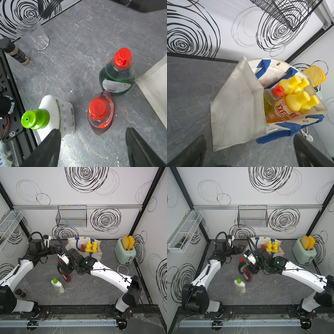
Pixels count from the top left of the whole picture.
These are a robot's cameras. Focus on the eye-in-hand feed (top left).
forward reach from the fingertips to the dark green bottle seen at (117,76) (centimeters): 12.1
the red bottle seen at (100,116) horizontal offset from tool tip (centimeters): right 0.9
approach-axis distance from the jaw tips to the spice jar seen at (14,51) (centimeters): 29.0
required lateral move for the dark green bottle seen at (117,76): right
